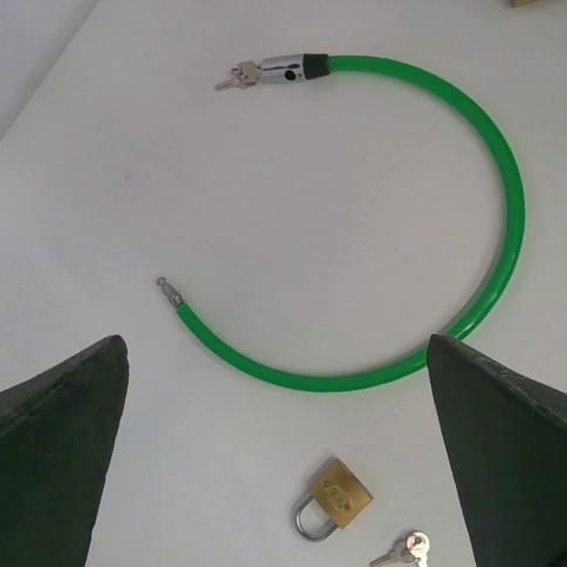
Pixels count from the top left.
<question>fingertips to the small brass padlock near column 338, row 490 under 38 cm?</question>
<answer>Yes.</answer>
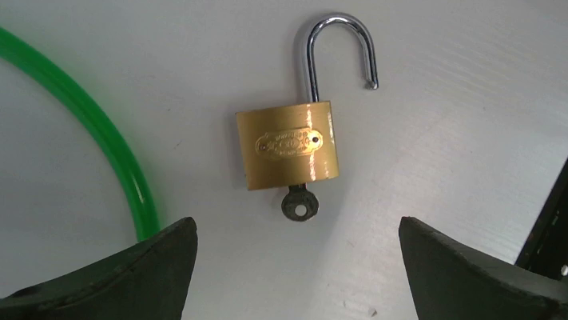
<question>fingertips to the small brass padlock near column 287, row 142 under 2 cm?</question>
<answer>No.</answer>
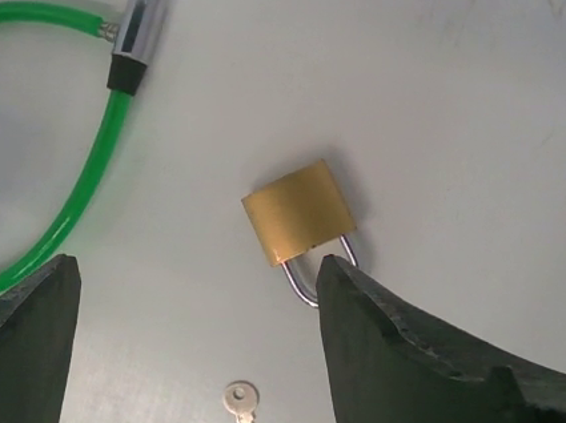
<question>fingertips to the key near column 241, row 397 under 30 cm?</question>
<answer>Yes.</answer>
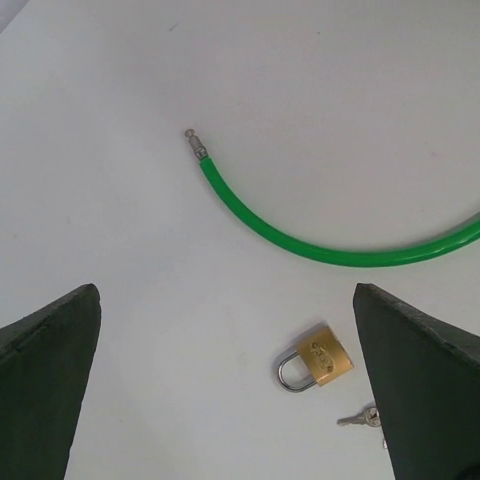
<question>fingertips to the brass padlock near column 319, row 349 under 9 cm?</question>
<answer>No.</answer>
